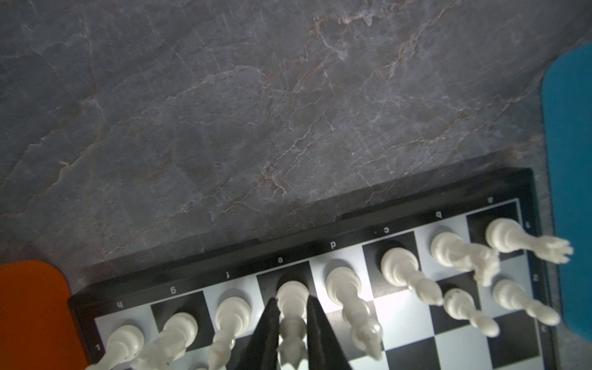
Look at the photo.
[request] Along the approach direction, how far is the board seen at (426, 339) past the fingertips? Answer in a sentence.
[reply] Along where the gripper points, the separation between its tips and the board seen at (426, 339) is 0.011 m.
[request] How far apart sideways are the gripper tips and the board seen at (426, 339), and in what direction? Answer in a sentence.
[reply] Measured sideways from the fingers, the position of the board seen at (426, 339) is 0.081 m right.
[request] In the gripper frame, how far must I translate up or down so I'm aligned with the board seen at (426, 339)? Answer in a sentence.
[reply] In the wrist view, the vertical jog that puts the tool tip in line with the board seen at (426, 339) is 0.044 m down.
